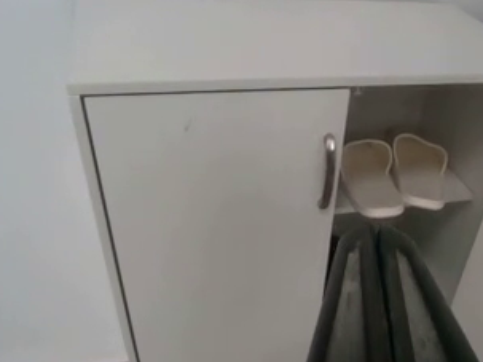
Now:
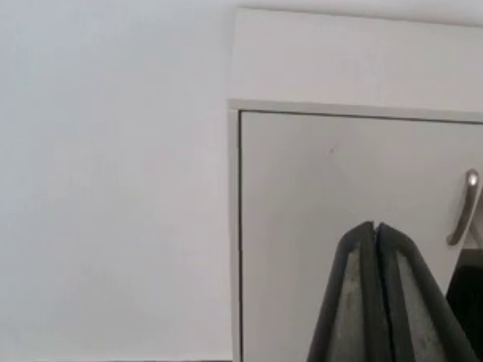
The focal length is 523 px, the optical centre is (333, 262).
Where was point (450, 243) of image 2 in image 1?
[321, 207]
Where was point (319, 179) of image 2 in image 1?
[179, 158]
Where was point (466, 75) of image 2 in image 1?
[313, 45]
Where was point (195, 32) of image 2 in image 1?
[36, 23]
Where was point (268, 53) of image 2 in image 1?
[111, 37]
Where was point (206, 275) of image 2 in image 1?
[95, 276]
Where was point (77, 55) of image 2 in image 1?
out of view
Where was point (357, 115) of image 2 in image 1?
[205, 91]
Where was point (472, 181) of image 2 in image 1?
[331, 145]
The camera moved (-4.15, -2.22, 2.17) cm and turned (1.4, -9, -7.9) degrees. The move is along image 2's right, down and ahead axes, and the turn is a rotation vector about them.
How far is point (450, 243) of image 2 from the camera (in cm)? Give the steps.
Same point in image 1: (321, 207)
Lens distortion: small
Without the rotation = (321, 207) rotated by (-1.4, 9, 7.9) degrees = (410, 224)
Parallax in x = 410 - 450 = -40 px
Pixels from centre = 410 - 333 = 77 px
Depth = (focal length × move right - pixels from centre × move ahead) / parallax = (523 × (-4.15) - 77 × 2.17) / (-40) = (-2170.45 - 167.09) / (-40) = -2337.54 / (-40) = 58.4 cm
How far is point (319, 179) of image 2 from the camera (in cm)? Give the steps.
Same point in image 1: (179, 158)
Lens distortion: small
Without the rotation = (179, 158) rotated by (-1.4, 9, 7.9) degrees = (279, 160)
Parallax in x = 279 - 319 = -40 px
Pixels from centre = 279 - 333 = -54 px
Depth = (focal length × move right - pixels from centre × move ahead) / parallax = (523 × (-4.15) - (-54) × 2.17) / (-40) = (-2170.45 - (-117.18)) / (-40) = -2053.27 / (-40) = 51.3 cm
